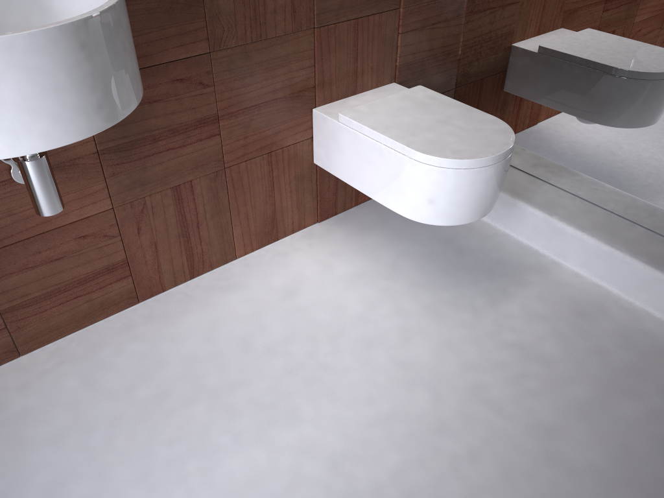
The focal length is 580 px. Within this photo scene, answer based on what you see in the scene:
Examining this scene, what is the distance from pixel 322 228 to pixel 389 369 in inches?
24.8

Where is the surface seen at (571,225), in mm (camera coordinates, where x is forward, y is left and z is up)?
(1697, -707, 70)

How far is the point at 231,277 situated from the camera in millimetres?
1701

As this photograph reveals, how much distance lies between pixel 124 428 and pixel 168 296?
0.44 meters

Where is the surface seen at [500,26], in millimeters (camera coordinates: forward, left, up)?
(1797, -526, 696)

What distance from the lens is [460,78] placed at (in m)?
2.00

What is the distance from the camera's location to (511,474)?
1195 mm

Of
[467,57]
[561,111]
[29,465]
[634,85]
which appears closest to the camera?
[29,465]

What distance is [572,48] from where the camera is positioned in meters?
1.64

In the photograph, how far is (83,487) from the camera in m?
1.17

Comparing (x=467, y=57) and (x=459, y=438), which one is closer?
(x=459, y=438)

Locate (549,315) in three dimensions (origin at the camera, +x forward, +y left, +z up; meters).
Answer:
(1.57, -0.60, -0.18)

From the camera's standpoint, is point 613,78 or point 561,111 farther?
point 561,111

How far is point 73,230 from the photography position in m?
1.38

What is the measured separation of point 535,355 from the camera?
1.46 m

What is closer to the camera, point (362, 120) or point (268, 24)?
point (268, 24)

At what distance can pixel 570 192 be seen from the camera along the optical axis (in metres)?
1.84

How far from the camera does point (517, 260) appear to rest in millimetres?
1764

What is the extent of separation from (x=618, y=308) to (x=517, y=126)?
668 mm

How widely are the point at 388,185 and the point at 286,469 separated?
2.47 feet

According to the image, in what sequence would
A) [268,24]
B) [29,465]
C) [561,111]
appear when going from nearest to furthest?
[29,465] → [268,24] → [561,111]

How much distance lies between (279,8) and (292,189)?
0.54 meters

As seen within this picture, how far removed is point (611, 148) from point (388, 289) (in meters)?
0.77
